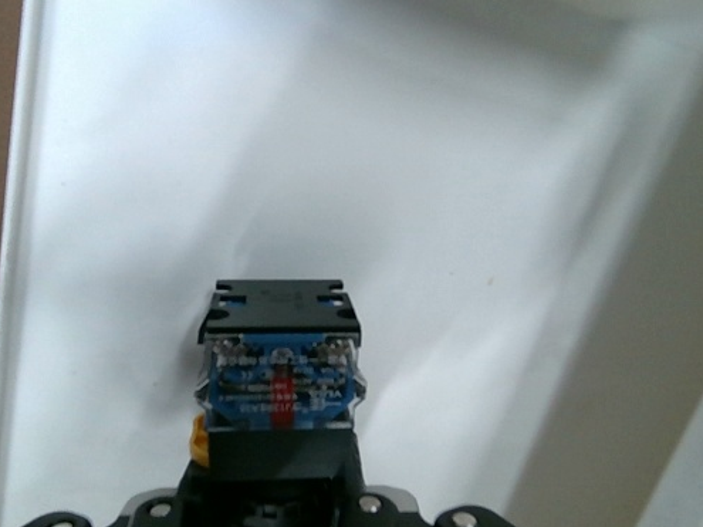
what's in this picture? a black gripper is holding a clear-cased electrical part, which looks like a relay, over a plain white surface.
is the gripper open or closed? closed around something
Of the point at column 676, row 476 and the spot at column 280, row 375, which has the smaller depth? the spot at column 280, row 375
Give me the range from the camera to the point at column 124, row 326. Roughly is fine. 0.17 metres
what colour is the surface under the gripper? it's white.
